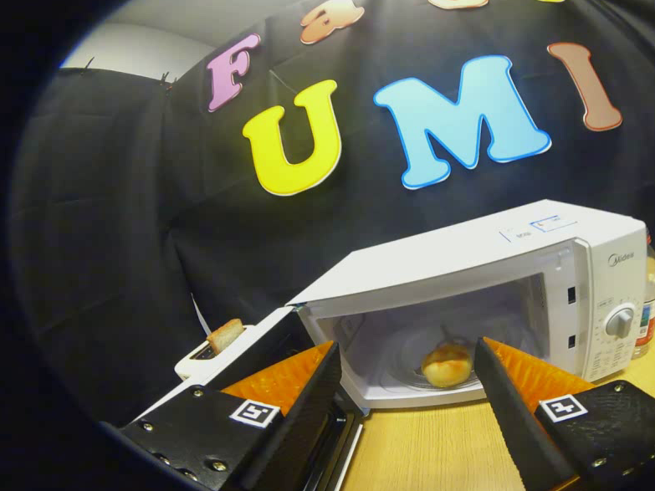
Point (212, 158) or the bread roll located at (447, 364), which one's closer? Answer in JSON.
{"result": "bread roll located at (447, 364)"}
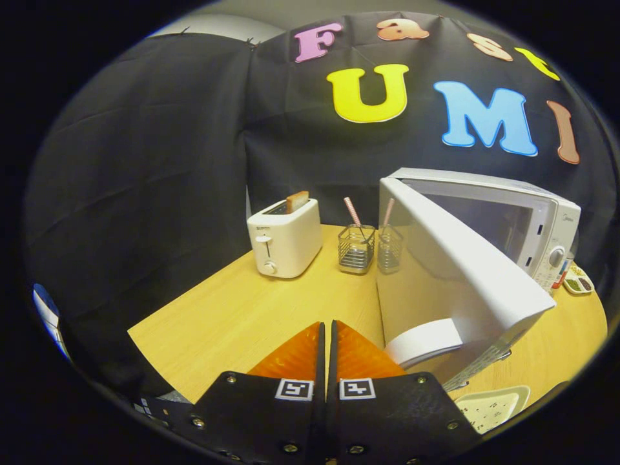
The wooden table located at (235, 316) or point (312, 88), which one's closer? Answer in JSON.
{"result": "wooden table located at (235, 316)"}
